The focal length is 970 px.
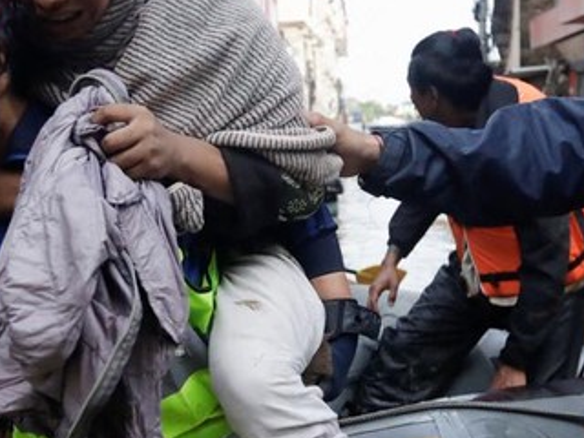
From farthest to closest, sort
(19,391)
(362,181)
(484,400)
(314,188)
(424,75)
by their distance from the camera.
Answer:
(424,75)
(484,400)
(362,181)
(314,188)
(19,391)

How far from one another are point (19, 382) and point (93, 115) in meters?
0.41

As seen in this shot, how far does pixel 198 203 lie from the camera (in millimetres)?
1599

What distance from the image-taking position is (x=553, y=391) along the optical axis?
3072mm

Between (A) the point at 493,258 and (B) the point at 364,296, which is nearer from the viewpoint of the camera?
(A) the point at 493,258

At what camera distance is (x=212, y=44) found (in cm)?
160

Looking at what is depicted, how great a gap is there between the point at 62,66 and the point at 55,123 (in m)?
0.30

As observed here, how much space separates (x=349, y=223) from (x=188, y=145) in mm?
20690

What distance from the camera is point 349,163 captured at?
2.01m

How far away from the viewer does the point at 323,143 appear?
1.73 m

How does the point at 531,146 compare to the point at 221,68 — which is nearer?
the point at 221,68

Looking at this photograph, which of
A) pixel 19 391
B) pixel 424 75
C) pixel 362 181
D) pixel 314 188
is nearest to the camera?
pixel 19 391

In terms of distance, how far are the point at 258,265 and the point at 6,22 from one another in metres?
0.63

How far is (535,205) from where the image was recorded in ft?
6.77

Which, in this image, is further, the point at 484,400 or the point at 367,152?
the point at 484,400

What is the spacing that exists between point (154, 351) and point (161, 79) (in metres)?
0.45

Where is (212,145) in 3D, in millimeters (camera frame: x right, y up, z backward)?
(-130, 121, -1591)

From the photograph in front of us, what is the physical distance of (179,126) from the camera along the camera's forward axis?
5.24 feet

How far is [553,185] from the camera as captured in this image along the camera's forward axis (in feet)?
6.69

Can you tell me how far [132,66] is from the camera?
63.6 inches

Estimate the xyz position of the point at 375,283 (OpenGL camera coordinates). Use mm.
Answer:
(383, -298, -4519)

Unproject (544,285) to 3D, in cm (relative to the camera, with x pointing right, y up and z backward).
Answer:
(95, -25, -368)

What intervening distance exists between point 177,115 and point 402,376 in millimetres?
2627
